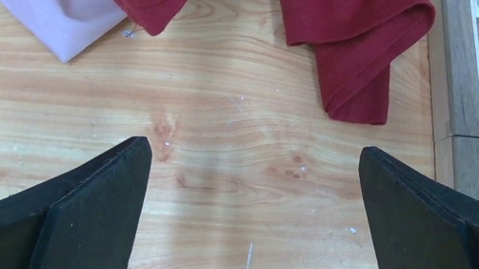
Side offset from my fingertips to the red shirt at (341, 11)? No need to be exact. Say it as you would aloud.
Answer: Right: two inches
What forward distance along the tool axis separates the fingertips from the red shirt at (341, 11)? No need to be exact. Say it as you would aloud.
Answer: Six inches
